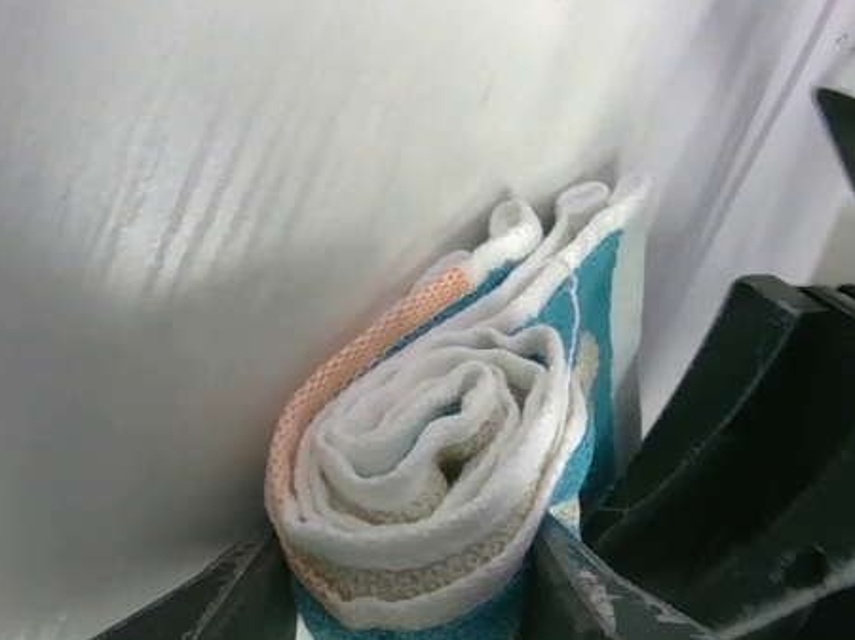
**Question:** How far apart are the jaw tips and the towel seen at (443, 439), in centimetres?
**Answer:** Estimated at 2.9 centimetres.

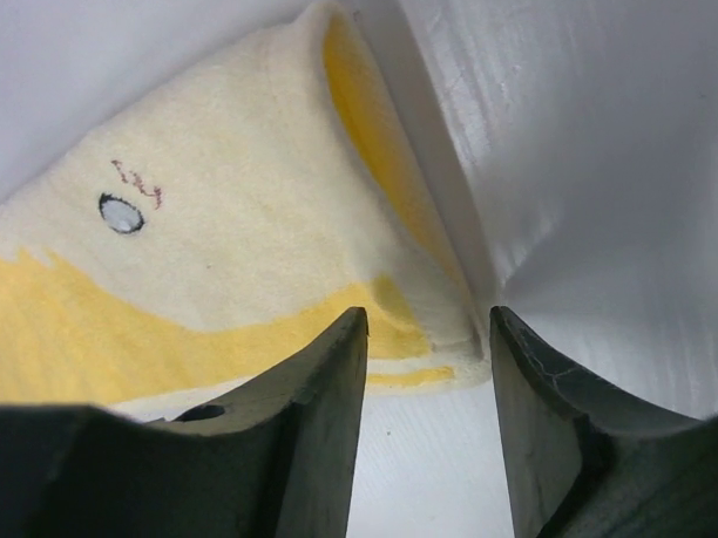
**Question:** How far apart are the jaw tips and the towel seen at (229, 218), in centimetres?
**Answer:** Estimated at 7.6 centimetres.

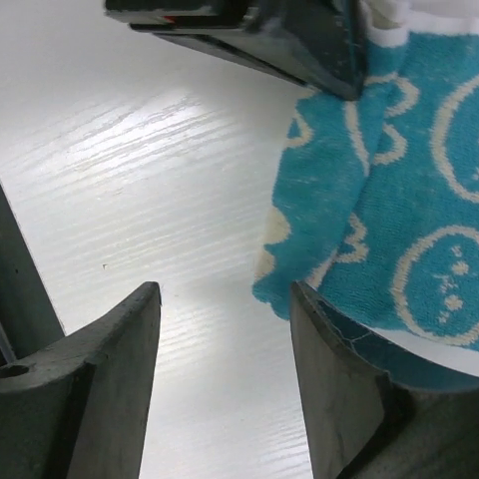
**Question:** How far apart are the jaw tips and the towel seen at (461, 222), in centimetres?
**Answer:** Estimated at 10.7 centimetres.

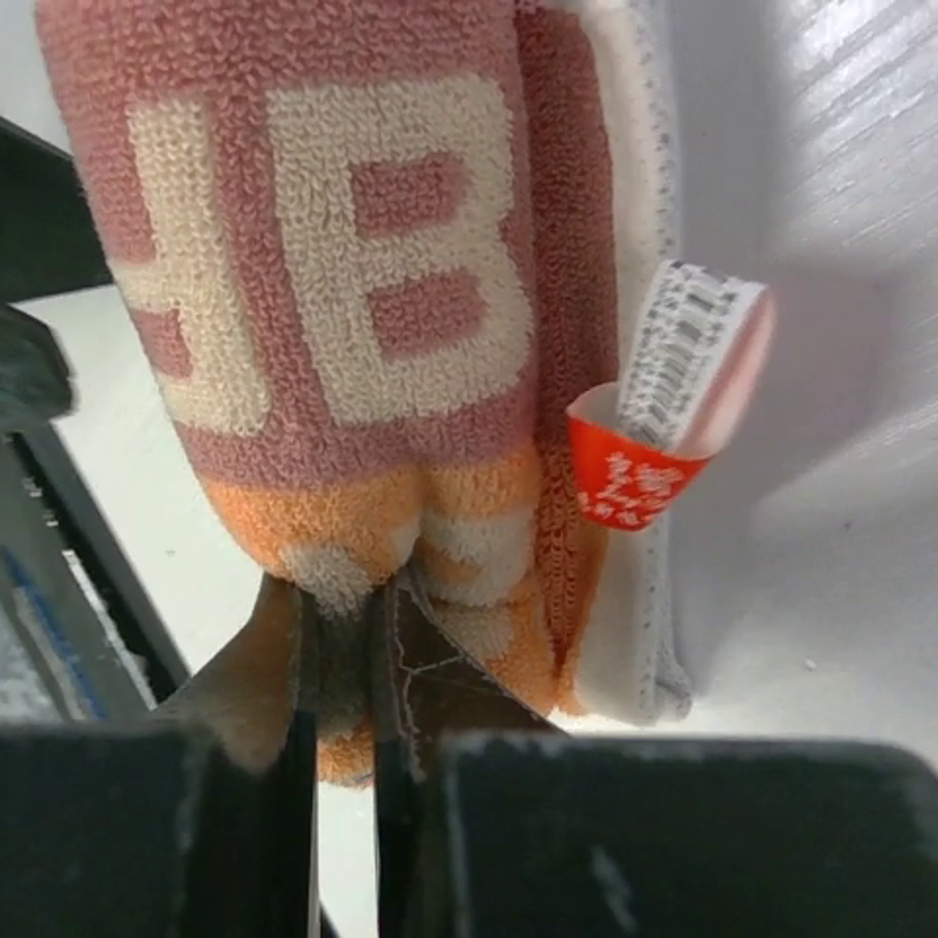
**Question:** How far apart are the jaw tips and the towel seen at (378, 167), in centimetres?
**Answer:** Estimated at 7.6 centimetres.

